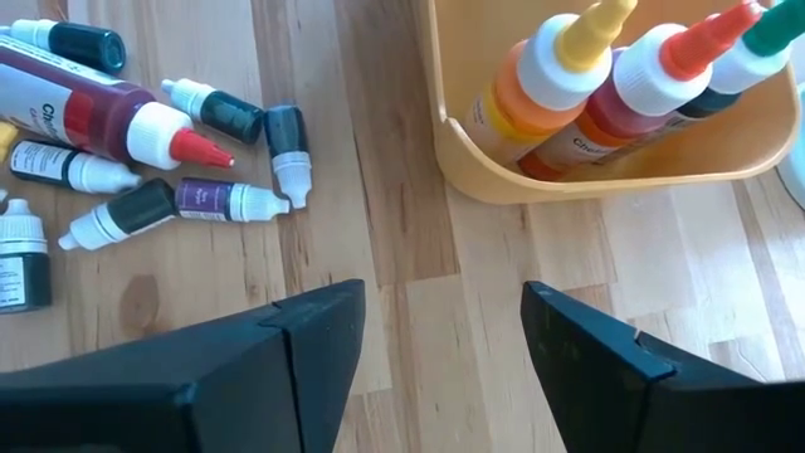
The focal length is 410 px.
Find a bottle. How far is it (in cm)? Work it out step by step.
Position in the image: (98, 113)
Edge pixels: (96, 154), (123, 81)
Span in pixels = √((123 - 96)² + (154 - 81)²) = 78 px
Real span ≈ 3.3 cm
Depth = focal length × real span / span in pixels = 410 × 3.3 / 78 = 17.3 cm
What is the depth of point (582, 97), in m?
0.135
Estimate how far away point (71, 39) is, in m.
0.185
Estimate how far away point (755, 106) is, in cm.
17.7
